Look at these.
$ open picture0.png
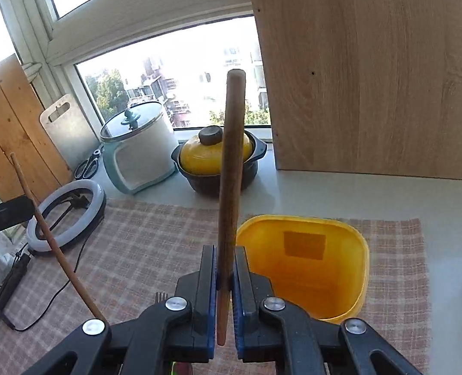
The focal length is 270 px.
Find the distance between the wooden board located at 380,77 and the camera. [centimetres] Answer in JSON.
{"value_cm": 38.1}

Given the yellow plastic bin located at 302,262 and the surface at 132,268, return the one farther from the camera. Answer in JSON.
{"value": "surface at 132,268"}

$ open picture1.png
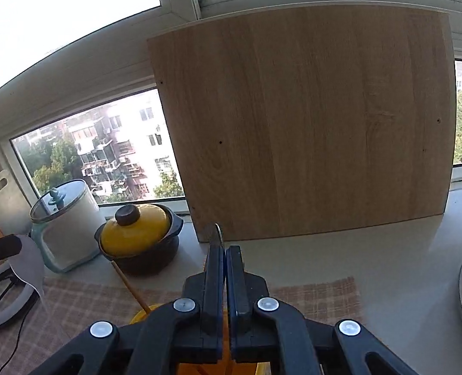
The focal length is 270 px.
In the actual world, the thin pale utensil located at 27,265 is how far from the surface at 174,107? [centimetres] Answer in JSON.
{"value_cm": 33.9}

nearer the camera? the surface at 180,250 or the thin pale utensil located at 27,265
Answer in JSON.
{"value": "thin pale utensil located at 27,265"}

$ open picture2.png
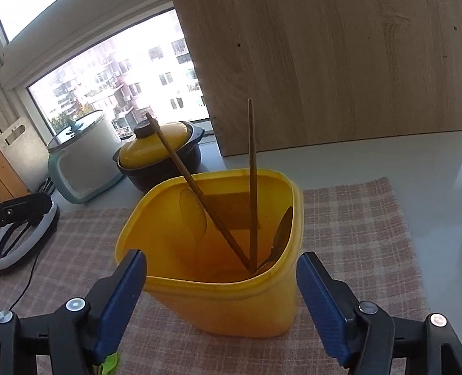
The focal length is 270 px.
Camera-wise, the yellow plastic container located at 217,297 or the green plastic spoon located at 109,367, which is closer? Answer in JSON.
{"value": "yellow plastic container"}

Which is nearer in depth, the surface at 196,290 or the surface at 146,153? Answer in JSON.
{"value": "surface at 196,290"}

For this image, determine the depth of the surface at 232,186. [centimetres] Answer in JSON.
{"value_cm": 24.4}

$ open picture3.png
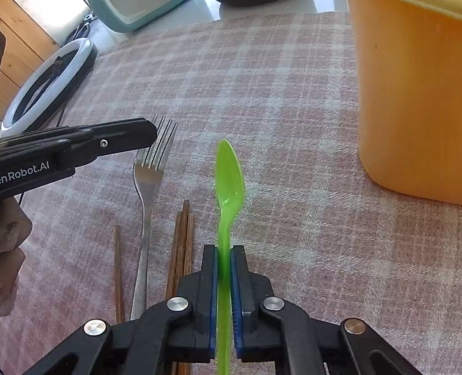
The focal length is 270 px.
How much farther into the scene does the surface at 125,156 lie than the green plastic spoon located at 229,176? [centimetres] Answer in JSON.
{"value_cm": 10.4}

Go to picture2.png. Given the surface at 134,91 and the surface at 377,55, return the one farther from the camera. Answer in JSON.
{"value": "surface at 134,91"}

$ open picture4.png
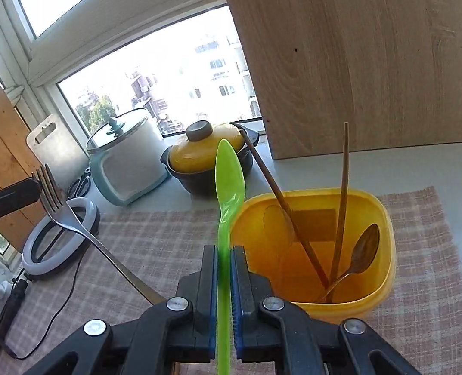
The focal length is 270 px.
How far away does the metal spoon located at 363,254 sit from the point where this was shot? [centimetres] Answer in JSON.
{"value_cm": 21.9}

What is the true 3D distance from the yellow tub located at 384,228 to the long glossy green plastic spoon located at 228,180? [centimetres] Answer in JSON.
{"value_cm": 14.5}

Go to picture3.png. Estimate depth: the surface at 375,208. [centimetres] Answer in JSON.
{"value_cm": 14.9}

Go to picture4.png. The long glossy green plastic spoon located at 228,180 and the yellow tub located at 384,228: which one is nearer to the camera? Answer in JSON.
{"value": "long glossy green plastic spoon"}

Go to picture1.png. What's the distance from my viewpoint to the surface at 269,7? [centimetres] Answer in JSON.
{"value_cm": 35.2}

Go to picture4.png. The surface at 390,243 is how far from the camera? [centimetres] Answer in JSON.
{"value_cm": 17.1}

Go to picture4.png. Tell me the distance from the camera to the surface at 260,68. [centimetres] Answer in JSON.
{"value_cm": 42.9}

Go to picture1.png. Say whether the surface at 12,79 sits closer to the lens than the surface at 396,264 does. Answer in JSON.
{"value": false}

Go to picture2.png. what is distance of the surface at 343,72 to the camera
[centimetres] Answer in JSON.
{"value_cm": 39.2}

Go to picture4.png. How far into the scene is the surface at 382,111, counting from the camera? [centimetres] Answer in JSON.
{"value_cm": 41.2}

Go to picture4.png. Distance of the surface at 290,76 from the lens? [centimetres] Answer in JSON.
{"value_cm": 42.4}

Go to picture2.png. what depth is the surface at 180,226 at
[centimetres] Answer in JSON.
{"value_cm": 27.1}

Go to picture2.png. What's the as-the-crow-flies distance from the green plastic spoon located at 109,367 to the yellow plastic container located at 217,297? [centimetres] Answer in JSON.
{"value_cm": 22.7}

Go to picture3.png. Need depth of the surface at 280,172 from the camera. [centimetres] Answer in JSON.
{"value_cm": 18.1}

